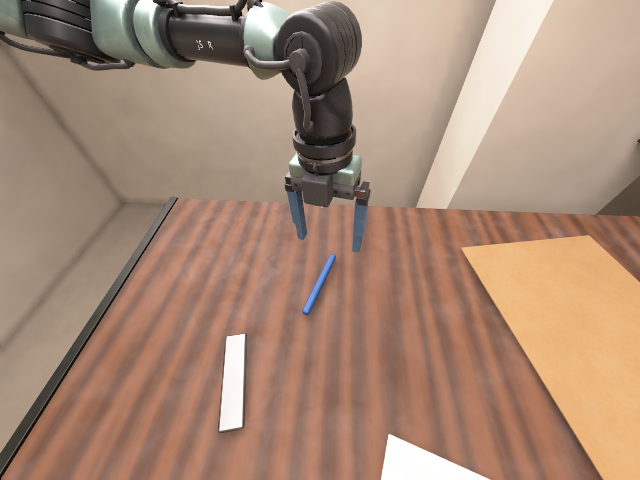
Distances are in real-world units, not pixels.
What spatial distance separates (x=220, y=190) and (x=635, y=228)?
1.788m

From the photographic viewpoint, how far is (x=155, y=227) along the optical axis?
57.8 centimetres

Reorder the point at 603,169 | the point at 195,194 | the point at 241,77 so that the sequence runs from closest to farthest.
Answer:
the point at 603,169
the point at 241,77
the point at 195,194

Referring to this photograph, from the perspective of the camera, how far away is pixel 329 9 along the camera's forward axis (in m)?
0.198

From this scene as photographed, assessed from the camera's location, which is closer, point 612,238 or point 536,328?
point 536,328

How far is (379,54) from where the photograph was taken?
107.6 cm

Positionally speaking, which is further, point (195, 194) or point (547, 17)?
point (195, 194)

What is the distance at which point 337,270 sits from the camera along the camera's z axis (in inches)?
20.10

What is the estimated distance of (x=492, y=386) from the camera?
0.378m

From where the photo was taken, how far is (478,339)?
0.423 m

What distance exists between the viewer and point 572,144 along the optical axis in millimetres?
868

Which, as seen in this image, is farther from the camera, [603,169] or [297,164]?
[603,169]

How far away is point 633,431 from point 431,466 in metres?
0.278

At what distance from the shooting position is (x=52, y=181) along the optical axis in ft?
4.413

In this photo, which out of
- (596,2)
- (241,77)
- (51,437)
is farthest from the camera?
(241,77)

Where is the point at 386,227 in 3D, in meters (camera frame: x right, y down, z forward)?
(0.153, -0.029, 0.588)

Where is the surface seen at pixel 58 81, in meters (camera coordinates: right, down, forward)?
(-1.253, -0.759, 1.224)

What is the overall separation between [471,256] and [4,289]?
1.871 m

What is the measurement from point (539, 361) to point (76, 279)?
6.386 ft

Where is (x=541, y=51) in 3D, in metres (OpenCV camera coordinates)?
(0.590, -0.502, 0.681)

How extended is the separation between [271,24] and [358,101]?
114.5 cm

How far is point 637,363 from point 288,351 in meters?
0.539

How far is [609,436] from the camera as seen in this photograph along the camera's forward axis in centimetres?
33.4
